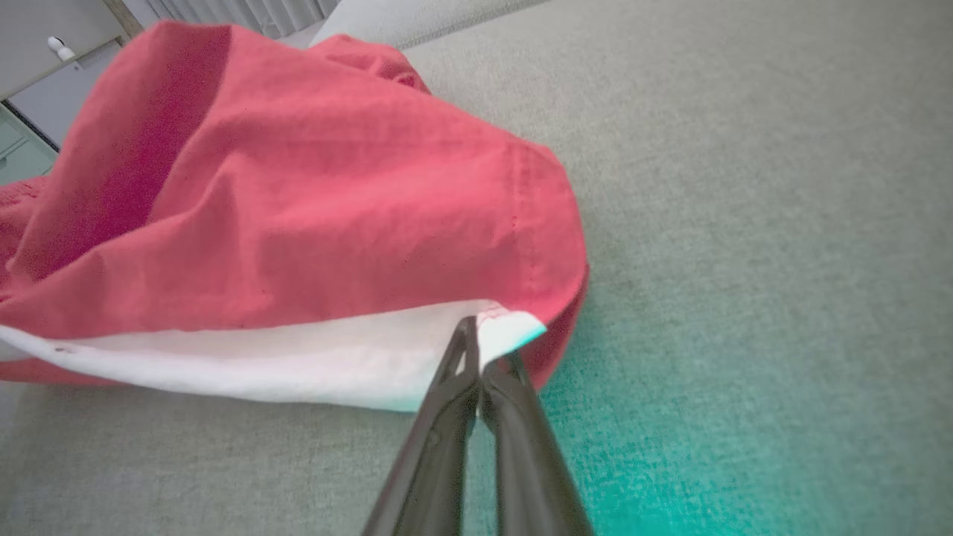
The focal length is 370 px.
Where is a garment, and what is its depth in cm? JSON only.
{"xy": [283, 214], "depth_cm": 10.9}
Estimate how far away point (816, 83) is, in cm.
14.3
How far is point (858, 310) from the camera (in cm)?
9.5
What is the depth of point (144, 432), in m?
0.136
